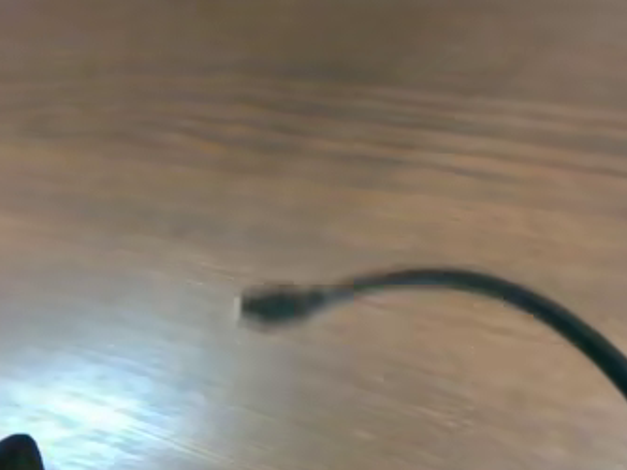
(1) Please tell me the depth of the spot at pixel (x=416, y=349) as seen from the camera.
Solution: That's 28.5 cm.
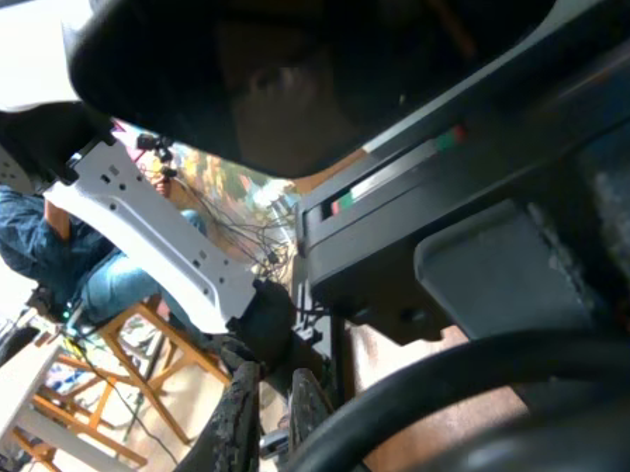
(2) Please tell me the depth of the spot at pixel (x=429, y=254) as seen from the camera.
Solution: That's 7.4 cm.
